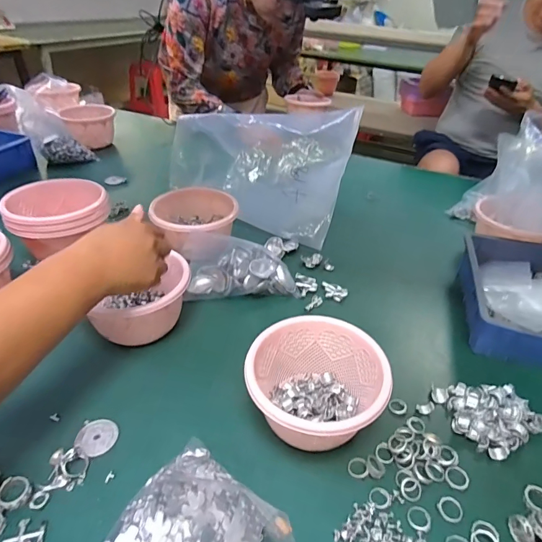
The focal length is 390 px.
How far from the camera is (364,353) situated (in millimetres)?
439

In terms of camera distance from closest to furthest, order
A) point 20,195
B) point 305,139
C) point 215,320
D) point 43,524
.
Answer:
point 43,524
point 215,320
point 20,195
point 305,139

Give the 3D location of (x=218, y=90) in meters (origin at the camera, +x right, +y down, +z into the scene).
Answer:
(-0.160, -0.573, 1.267)

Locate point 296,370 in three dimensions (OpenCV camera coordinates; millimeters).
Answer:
(34, 127, 487)

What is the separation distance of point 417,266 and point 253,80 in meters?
0.928

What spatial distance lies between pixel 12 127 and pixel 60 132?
20.7 cm

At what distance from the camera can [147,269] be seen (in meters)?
0.446

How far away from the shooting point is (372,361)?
420mm

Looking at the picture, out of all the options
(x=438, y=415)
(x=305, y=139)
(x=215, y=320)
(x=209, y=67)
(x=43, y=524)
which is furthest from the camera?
(x=209, y=67)

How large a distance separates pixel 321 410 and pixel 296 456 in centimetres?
5.6

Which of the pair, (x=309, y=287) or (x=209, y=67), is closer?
(x=309, y=287)

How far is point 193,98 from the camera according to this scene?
1.131m

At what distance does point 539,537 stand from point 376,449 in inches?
6.34

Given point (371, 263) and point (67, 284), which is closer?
point (67, 284)

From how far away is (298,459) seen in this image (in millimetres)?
414

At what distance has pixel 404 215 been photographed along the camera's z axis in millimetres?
873

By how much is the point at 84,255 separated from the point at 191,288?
10.06 inches

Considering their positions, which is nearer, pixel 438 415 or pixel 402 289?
pixel 438 415

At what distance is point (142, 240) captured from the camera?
0.445m

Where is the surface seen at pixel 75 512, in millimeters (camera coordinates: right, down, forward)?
(-181, 227, 367)

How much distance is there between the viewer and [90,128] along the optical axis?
108.5 cm

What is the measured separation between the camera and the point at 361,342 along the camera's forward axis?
17.31 inches

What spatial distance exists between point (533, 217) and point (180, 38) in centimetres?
97.0
